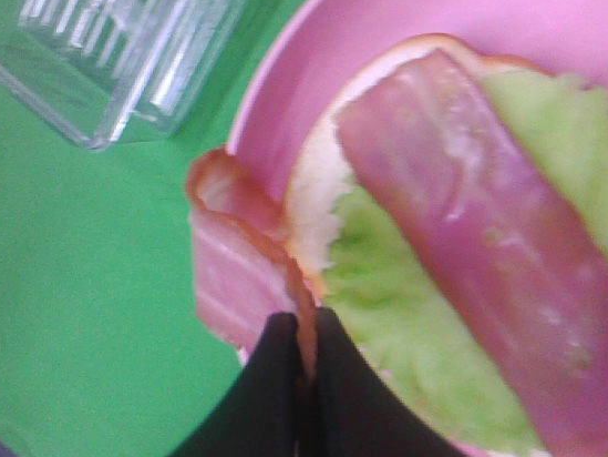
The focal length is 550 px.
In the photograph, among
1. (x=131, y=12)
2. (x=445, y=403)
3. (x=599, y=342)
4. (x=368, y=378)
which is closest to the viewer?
(x=368, y=378)

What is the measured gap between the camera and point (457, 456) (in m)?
0.07

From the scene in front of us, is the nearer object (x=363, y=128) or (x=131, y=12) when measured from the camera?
(x=363, y=128)

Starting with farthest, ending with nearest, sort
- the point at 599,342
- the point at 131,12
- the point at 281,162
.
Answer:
the point at 131,12, the point at 281,162, the point at 599,342

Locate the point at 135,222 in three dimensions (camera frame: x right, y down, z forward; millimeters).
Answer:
(-78, -3, 256)

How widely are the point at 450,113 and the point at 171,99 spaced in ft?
0.42

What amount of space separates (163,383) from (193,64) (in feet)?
0.47

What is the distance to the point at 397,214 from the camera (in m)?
0.17

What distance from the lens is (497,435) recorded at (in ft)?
0.56

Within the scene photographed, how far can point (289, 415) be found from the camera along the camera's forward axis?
8.3 cm

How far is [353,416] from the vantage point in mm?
78

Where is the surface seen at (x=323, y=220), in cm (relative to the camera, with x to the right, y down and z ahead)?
(0.7, -0.3, 18.4)

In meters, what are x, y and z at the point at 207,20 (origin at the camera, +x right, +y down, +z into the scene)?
(-0.041, -0.088, 0.231)

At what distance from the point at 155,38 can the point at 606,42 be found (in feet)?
0.48

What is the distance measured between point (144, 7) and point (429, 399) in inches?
7.85

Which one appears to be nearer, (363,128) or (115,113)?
(363,128)

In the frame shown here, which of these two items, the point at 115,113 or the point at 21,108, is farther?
the point at 21,108

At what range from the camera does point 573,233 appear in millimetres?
155

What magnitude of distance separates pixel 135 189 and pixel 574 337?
7.38 inches

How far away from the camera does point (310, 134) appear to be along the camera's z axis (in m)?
0.19

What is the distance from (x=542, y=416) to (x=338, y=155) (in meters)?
0.10

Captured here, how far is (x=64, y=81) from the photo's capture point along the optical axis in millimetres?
251

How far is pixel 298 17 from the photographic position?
0.18 metres
